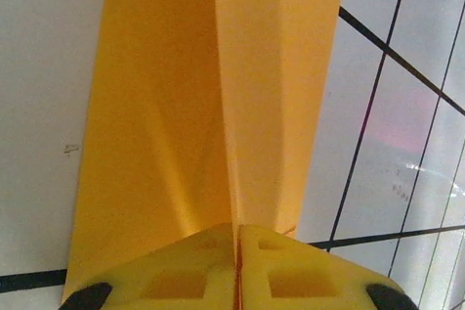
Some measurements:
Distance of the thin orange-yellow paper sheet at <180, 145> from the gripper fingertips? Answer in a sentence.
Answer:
Distance from the claw tips to the thin orange-yellow paper sheet at <180, 145> is estimated at 31 millimeters.
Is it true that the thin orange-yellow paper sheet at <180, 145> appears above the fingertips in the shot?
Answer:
Yes.
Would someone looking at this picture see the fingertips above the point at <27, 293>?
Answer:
Yes.
